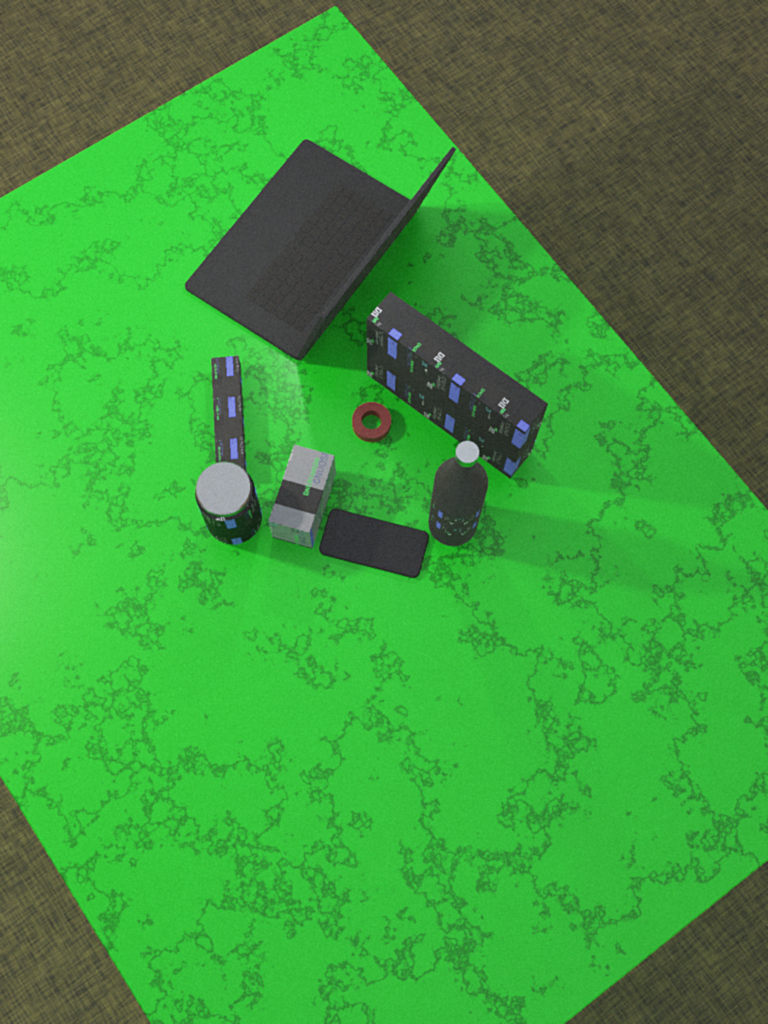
Input: Is the camera more than 1 meter away from the jar near (228, 502)? Reply YES or NO.
Output: YES
Input: So how far away from us is the box near (228, 410) in this picture? (in meters) A rough figure will do.
Output: roughly 1.9 meters
Input: the point at (138, 12) vs the point at (202, 504), which is further away
Output: the point at (138, 12)
Input: Now determine: the point at (396, 72) or the point at (348, 355), which is farther from the camera?
Output: the point at (396, 72)
Input: For this image, determine the depth of the point at (417, 562). (in meters) A rough figure will do.
Output: roughly 1.8 meters
